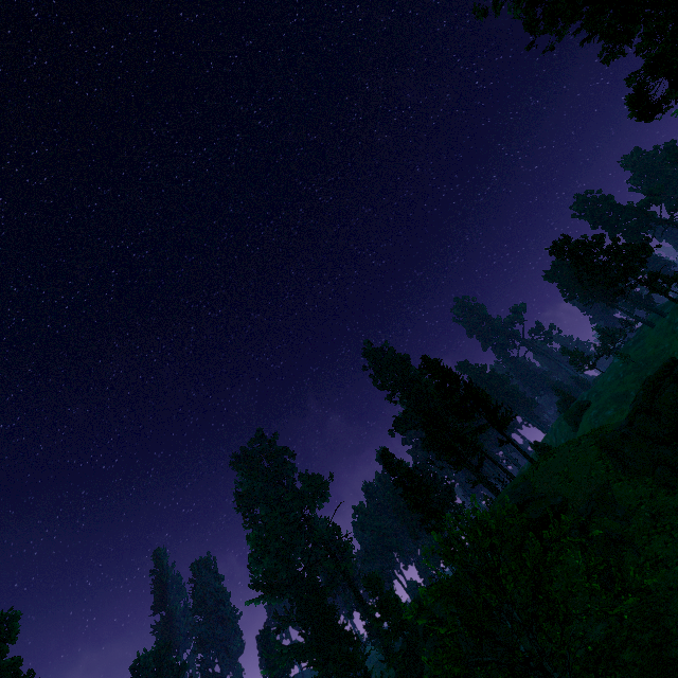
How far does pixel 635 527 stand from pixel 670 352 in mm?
50630

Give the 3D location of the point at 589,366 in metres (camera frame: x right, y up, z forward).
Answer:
(57.97, -6.25, 78.44)

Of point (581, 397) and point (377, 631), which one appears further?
point (581, 397)

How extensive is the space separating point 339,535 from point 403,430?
2425cm

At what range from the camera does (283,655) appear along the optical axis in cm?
6750

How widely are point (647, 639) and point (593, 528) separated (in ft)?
22.6

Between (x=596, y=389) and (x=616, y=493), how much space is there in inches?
2323

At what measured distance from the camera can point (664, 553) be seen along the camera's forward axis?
18859 millimetres

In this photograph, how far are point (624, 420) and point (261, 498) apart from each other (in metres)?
69.4

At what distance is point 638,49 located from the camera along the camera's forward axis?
21516 millimetres

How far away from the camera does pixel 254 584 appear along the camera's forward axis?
74.2 m

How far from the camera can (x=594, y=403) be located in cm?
6594

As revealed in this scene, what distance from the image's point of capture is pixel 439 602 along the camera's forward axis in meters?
37.5

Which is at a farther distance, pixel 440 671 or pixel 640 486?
pixel 640 486

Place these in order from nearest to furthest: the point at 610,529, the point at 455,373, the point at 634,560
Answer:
the point at 634,560 → the point at 610,529 → the point at 455,373

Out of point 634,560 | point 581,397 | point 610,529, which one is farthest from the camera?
point 581,397

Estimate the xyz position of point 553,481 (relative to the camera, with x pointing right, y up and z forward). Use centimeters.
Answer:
(1723, -1145, 2723)

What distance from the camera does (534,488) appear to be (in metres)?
28.6

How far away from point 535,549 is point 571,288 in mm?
85488

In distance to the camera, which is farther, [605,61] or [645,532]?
[605,61]

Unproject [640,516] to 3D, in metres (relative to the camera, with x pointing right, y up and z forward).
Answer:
(18.75, -11.04, 21.09)

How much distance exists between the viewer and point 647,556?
19516 millimetres

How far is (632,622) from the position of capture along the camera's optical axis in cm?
1809
